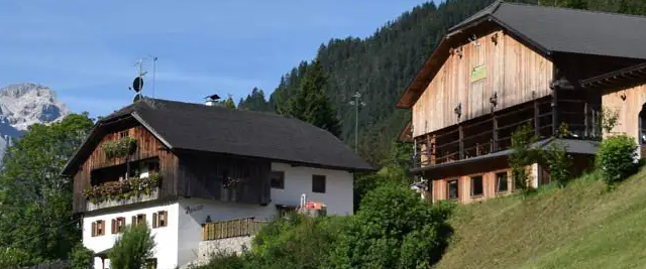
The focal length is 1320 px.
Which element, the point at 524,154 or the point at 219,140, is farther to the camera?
the point at 219,140

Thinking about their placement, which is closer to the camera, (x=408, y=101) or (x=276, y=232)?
(x=276, y=232)

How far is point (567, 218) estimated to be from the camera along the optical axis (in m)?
46.2

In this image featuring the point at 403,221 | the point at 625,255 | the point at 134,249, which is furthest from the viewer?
the point at 134,249

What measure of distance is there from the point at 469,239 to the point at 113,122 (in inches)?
1260

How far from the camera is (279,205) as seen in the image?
72712 millimetres

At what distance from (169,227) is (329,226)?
16154 mm

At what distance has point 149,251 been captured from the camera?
6850 centimetres

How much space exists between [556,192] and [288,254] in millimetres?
11665

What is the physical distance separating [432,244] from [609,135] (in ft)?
33.3

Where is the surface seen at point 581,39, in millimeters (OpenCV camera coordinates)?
(12016, -4419, 62144)

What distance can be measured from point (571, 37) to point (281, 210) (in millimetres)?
19187

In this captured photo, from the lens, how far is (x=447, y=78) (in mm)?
71387

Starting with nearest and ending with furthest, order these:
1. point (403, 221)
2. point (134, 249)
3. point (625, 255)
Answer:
1. point (625, 255)
2. point (403, 221)
3. point (134, 249)

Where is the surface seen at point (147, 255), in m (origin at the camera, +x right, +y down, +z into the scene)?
(-9.05, 6.27, 68.06)

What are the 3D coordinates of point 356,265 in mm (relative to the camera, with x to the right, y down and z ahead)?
(1285, 5021, 50877)

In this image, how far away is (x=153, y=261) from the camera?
2690 inches

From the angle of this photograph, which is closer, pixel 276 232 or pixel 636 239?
pixel 636 239

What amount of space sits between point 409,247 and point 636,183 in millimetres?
8837

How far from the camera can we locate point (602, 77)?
56.7m

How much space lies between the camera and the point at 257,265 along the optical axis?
5645 centimetres

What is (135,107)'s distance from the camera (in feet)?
243

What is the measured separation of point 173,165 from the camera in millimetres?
69964
